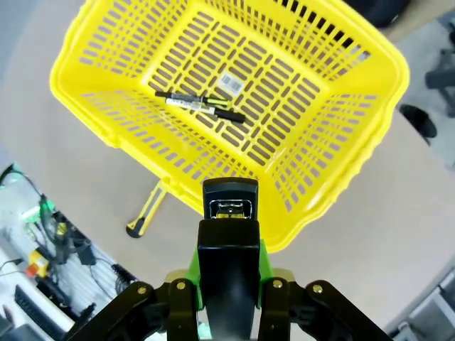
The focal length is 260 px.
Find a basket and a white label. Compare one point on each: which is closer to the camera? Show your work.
Basket: at (99, 53), depth ≈ 29.1 cm
White label: at (230, 83), depth ≈ 40.1 cm
Depths: 29.1 < 40.1
Answer: basket
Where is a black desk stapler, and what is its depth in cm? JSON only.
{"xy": [229, 266], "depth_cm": 10.3}
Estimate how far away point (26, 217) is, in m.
0.618
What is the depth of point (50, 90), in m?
0.454
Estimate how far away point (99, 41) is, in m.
0.276
